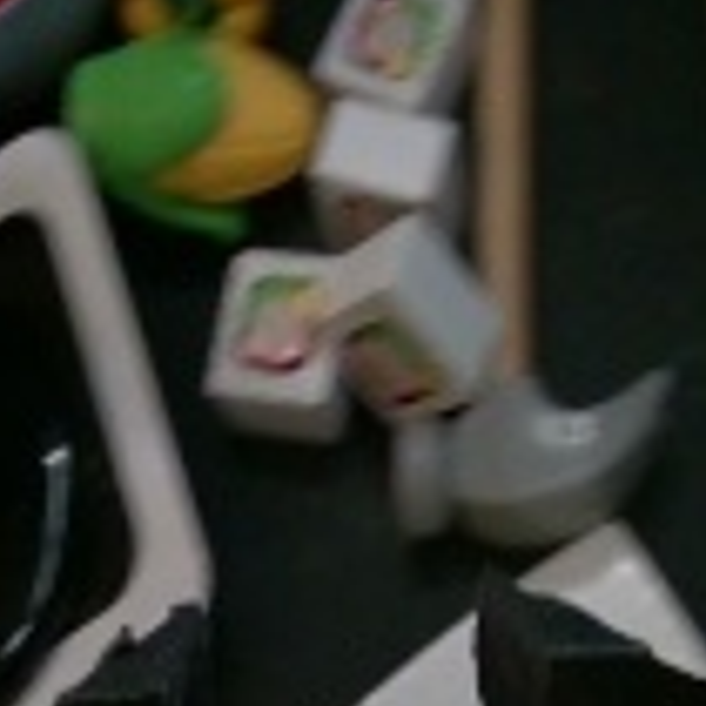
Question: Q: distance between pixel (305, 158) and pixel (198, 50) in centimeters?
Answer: That's roughly 4.5cm.

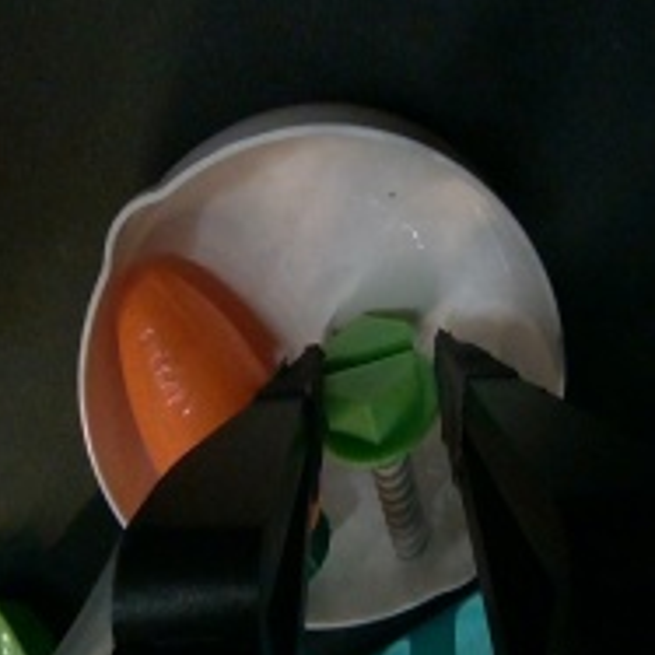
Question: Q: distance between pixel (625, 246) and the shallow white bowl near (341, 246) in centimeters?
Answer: That's roughly 7.6cm.

